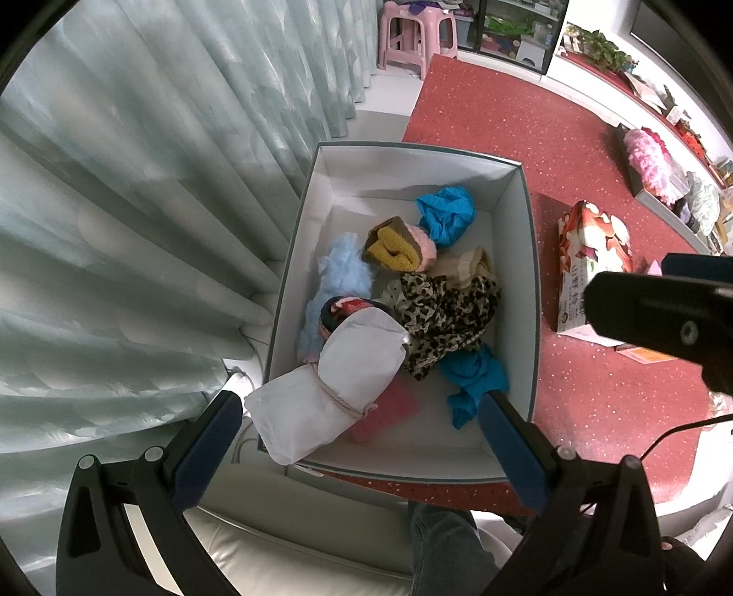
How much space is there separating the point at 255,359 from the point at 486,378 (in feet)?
2.525

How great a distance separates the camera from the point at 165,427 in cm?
62.3

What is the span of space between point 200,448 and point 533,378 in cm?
20.9

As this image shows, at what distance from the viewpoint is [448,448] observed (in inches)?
9.01

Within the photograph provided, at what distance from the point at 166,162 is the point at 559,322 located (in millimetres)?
627

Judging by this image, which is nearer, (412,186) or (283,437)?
(283,437)

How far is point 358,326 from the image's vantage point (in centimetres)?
15.9

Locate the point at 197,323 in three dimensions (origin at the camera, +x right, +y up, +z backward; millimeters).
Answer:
(-380, -23, -590)

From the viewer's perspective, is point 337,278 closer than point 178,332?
Yes

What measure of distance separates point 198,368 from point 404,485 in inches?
25.25

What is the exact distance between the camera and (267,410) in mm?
133

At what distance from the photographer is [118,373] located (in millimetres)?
387

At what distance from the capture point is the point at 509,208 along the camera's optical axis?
247mm

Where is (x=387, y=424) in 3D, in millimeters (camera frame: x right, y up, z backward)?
(26, -98, -236)

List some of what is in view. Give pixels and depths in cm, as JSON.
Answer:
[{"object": "white drawstring pouch", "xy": [339, 390], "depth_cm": 14.3}, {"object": "leopard-print cloth", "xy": [449, 312], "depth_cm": 23.3}, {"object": "white box", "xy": [517, 239], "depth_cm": 22.6}, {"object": "tissue pack", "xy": [591, 256], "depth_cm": 21.8}, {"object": "white sofa", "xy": [284, 550], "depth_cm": 33.7}]

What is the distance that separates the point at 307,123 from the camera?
0.768 metres

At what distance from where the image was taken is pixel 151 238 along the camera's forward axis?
1.291 feet

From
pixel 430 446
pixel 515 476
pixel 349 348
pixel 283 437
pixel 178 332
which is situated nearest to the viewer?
pixel 515 476
